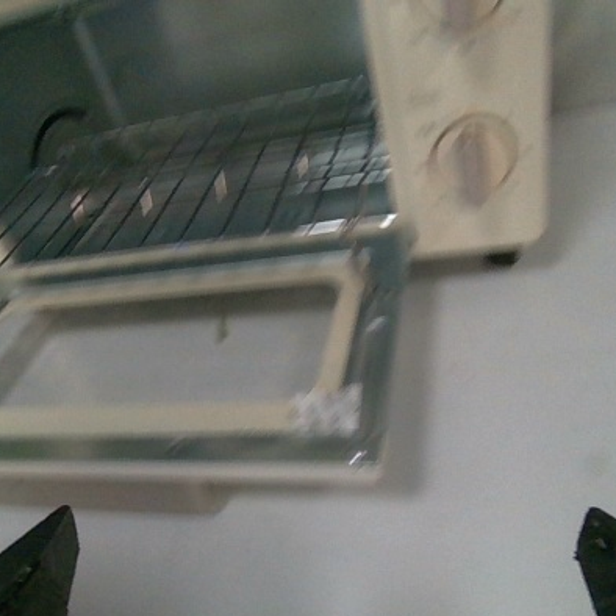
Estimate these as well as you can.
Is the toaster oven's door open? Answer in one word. Yes
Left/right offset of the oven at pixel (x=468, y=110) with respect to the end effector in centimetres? right 8
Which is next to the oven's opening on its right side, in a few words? The panel with the knobs
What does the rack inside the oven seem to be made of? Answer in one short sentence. It seems to be made of metal wire.
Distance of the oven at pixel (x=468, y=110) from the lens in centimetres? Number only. 27
